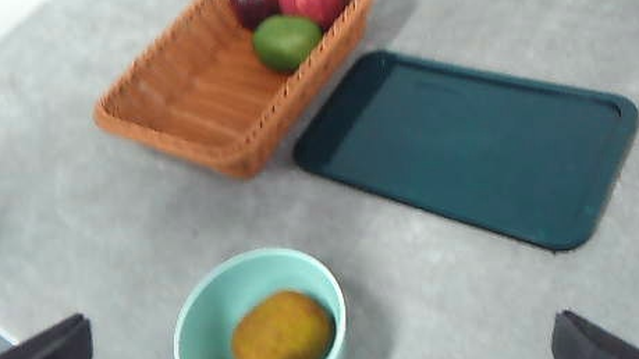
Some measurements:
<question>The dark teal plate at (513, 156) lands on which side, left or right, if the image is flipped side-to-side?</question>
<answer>left</answer>
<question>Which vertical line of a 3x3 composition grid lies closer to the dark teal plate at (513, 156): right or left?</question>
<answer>right</answer>
